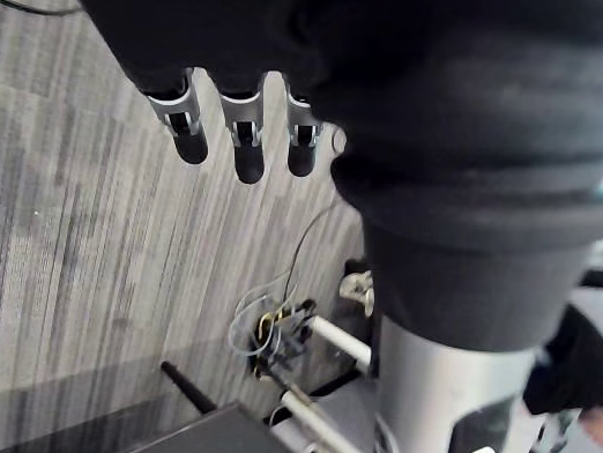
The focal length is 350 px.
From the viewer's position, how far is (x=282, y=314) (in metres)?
1.293

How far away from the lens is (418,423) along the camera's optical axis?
0.066 metres

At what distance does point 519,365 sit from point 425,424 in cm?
2.0

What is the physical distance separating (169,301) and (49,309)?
0.893 feet

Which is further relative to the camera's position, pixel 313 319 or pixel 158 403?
pixel 313 319

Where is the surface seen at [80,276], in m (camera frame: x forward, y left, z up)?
(0.726, 0.468, -0.106)

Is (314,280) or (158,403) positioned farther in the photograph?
(314,280)

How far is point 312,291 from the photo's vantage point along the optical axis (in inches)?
57.73

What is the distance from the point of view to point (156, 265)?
0.852m

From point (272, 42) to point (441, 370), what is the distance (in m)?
0.066

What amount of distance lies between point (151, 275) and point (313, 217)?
613 mm

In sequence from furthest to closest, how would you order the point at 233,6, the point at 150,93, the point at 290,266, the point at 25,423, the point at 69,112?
the point at 290,266
the point at 25,423
the point at 69,112
the point at 150,93
the point at 233,6

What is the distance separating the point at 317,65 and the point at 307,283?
1381mm

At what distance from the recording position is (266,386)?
1.455 metres

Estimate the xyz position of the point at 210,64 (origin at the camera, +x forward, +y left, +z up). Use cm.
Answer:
(7.4, 2.0, 3.5)

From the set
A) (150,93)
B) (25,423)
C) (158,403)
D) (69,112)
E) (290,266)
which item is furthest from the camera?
(290,266)

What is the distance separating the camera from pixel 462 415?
63mm

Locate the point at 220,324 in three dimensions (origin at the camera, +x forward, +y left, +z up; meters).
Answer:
(1.097, 0.258, -0.308)

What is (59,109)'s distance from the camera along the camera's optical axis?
0.584m

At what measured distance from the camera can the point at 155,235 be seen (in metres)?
0.820

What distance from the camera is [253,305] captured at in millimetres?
1180

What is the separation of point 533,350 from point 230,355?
4.057 ft
